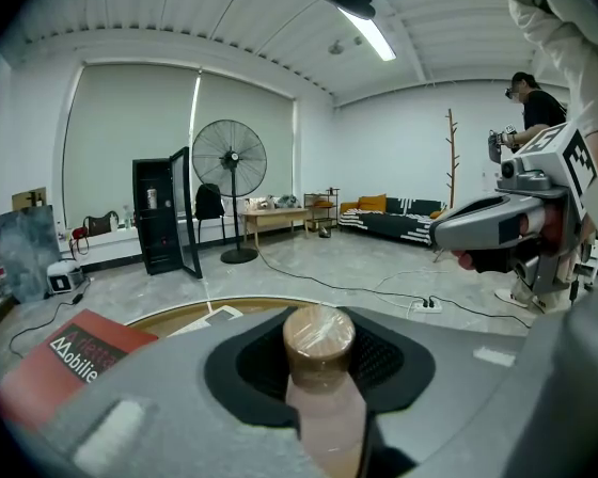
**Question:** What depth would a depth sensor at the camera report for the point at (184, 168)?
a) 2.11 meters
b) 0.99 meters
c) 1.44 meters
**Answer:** b

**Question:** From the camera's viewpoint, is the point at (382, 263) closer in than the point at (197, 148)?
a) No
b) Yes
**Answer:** a

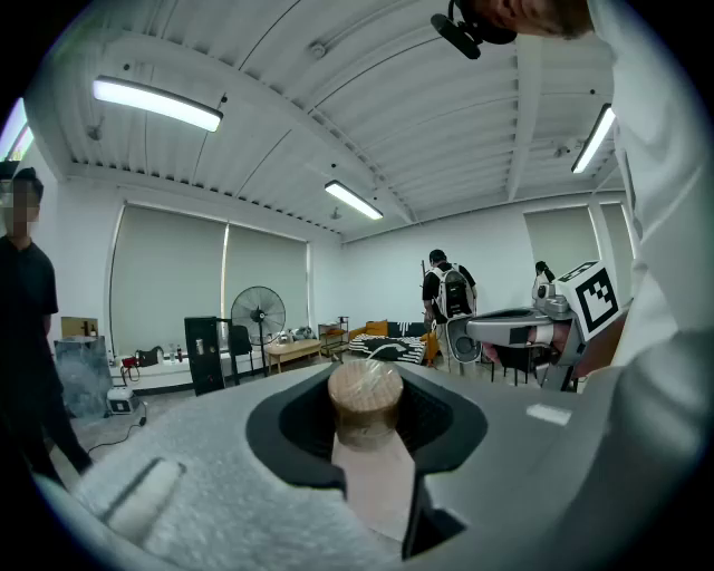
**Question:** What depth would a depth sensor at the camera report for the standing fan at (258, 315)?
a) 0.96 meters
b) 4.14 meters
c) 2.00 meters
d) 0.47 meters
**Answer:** c

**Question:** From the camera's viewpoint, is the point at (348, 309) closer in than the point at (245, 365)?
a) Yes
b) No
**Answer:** b

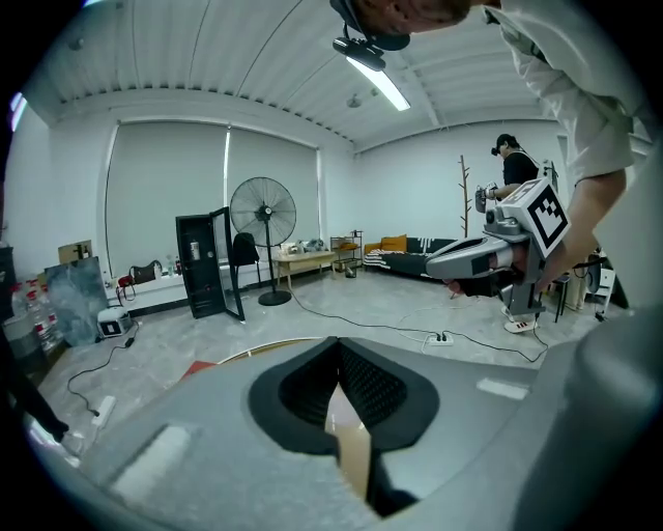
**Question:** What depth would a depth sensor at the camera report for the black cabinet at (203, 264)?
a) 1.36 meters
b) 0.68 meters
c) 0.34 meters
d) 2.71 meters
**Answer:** a

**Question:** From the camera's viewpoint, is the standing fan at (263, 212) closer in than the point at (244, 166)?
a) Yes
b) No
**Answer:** a

